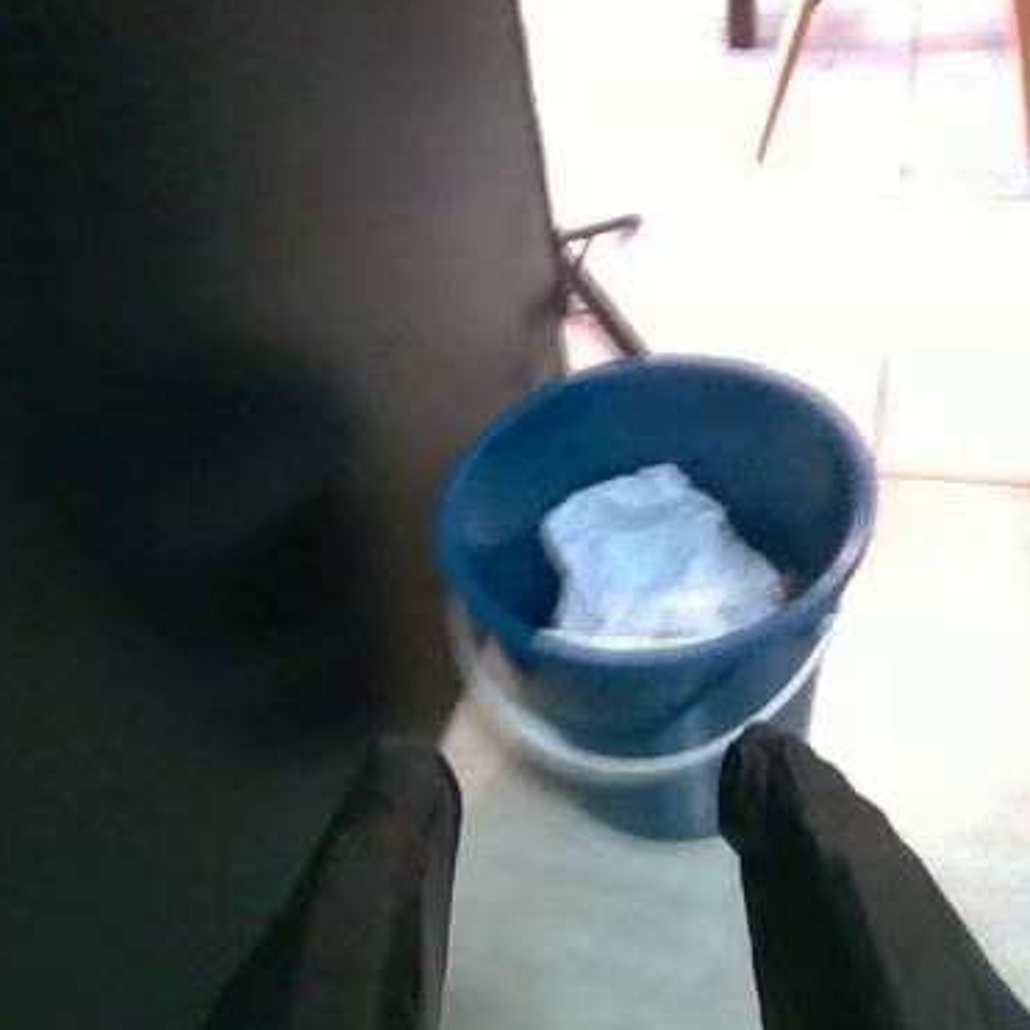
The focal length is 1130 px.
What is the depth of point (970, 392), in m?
1.139
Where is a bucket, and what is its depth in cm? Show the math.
Location: (659, 589)
Endpoints: (565, 783), (710, 360)
Size in the image = sqrt((710 - 565)^2 + (783 - 360)^2) = 447 px
Real size ≈ 32.0 cm
Depth = focal length * real size / size in the image = 1130 * 32.0 / 447 = 80.9 cm
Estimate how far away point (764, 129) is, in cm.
147.3
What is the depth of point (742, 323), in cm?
127.6
